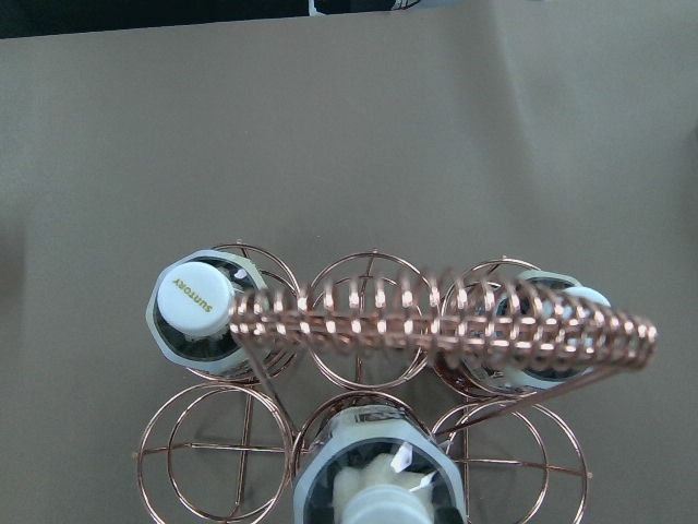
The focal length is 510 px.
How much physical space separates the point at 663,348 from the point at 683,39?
31.4 cm

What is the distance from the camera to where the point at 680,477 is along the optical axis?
0.39 meters

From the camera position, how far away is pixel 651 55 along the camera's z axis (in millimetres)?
494

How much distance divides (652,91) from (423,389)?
1.183ft

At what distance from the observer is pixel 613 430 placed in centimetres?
39.5

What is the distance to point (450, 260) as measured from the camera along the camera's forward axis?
1.408ft

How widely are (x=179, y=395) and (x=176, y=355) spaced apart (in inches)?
5.80

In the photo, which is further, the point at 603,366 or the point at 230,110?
the point at 230,110

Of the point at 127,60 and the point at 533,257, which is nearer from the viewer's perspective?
the point at 533,257

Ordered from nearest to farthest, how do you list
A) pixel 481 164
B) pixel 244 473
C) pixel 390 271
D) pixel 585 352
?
1. pixel 585 352
2. pixel 244 473
3. pixel 390 271
4. pixel 481 164

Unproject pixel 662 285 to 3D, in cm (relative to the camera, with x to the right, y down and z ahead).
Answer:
(26.5, 1.7, 42.9)

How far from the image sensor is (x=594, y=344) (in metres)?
0.22

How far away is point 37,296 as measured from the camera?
0.41 m

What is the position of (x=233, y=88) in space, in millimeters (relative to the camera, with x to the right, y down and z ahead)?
(-107, -162, 469)

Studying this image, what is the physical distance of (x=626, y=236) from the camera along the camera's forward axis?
17.34 inches

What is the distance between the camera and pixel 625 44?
497 millimetres

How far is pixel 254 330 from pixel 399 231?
230mm

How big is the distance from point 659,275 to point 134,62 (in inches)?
19.96

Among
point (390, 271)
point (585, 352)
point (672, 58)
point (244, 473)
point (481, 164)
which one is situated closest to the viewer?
point (585, 352)

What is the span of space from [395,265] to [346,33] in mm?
237

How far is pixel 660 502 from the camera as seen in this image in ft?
1.25

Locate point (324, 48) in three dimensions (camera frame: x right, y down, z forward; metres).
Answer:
(-0.024, -0.206, 0.484)

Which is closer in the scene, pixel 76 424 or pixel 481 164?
pixel 76 424
